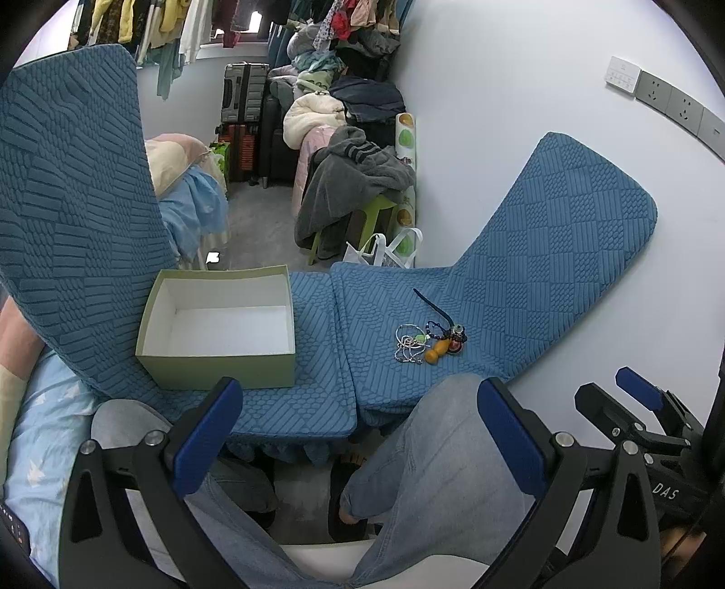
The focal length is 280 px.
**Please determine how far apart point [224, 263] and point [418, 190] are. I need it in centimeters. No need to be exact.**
92 centimeters

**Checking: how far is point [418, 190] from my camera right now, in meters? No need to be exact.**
1.13 meters

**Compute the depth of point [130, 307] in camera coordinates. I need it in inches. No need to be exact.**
13 inches

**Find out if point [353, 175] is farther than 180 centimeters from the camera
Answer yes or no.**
no

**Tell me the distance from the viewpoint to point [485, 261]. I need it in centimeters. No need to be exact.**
65 centimeters

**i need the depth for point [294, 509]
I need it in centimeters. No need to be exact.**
59 centimeters

